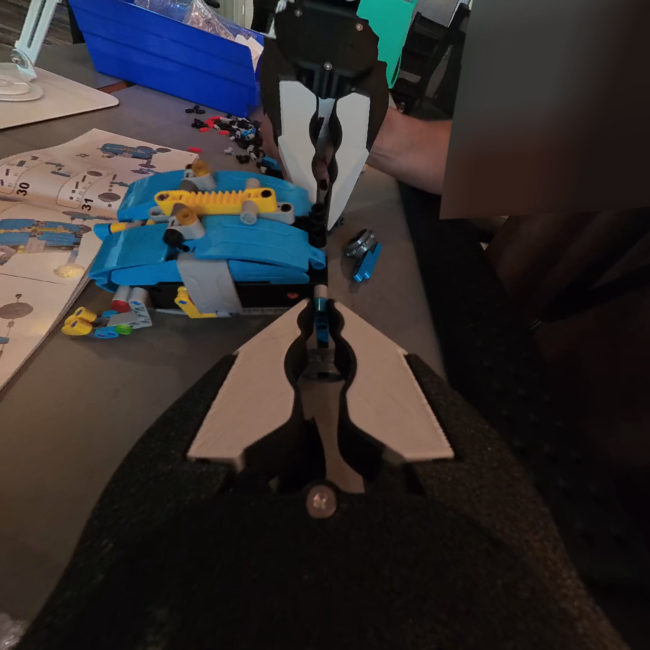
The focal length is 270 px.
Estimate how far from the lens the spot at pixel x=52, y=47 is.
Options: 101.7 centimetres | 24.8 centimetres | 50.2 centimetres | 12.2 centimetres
50.2 centimetres
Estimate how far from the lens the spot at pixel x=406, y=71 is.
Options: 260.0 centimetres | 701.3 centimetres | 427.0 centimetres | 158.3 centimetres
260.0 centimetres
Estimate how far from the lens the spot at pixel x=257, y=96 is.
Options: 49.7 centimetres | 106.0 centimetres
49.7 centimetres
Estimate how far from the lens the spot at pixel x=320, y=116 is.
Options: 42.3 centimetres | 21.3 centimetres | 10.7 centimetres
21.3 centimetres
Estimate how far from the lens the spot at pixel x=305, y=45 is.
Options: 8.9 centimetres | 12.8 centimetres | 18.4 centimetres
18.4 centimetres
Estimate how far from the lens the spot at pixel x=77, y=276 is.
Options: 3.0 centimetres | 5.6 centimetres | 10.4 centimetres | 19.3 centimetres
19.3 centimetres
